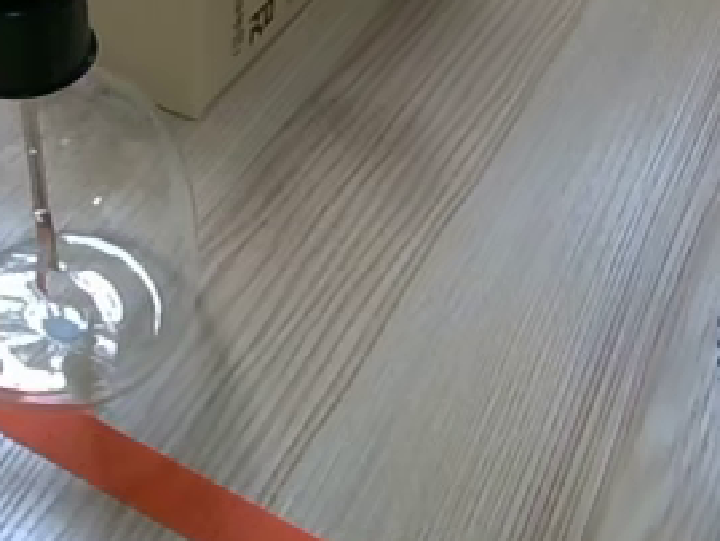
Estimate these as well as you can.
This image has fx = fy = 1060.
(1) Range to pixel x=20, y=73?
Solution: The distance between the lens and pixel x=20, y=73 is 0.252 m.
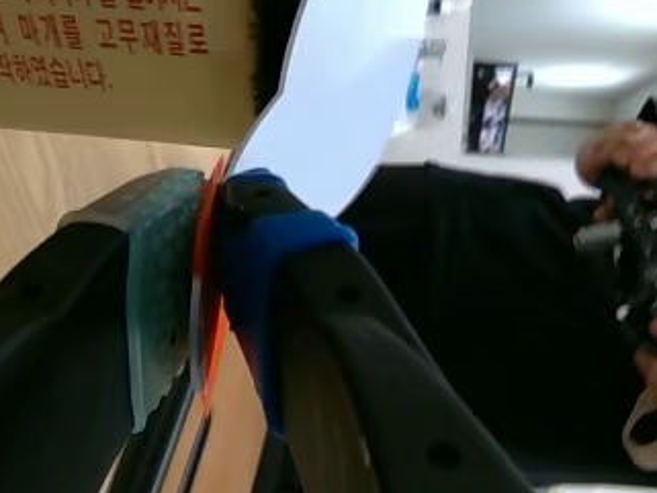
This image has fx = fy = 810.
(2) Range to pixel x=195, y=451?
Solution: The distance between the lens and pixel x=195, y=451 is 0.461 m.
